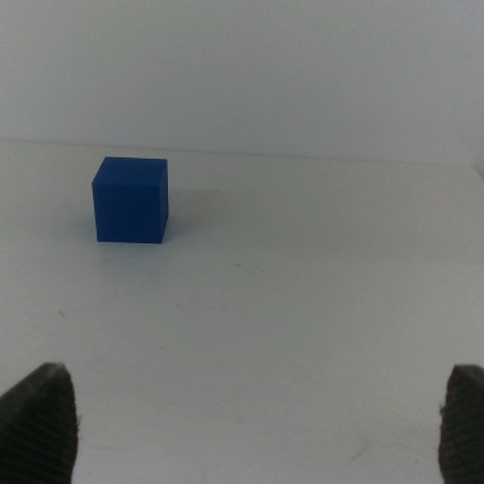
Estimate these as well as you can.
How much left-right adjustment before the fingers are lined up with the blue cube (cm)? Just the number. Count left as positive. 8.0
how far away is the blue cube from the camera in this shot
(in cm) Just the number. 44.8
